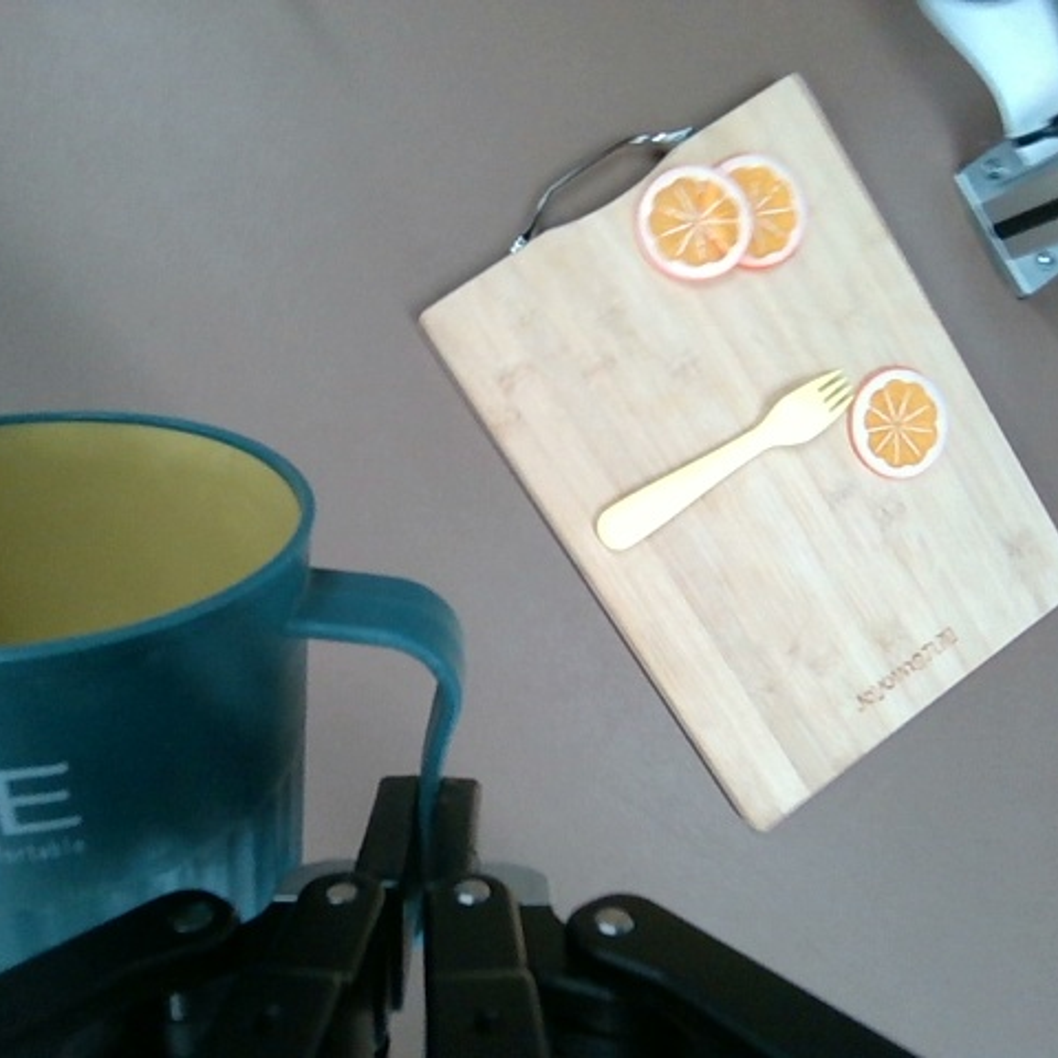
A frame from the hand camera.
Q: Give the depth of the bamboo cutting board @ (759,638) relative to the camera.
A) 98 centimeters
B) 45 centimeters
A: B
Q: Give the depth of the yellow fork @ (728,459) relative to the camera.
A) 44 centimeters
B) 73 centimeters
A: A
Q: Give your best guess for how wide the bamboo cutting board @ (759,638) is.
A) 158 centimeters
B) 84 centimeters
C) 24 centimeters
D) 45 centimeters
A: C
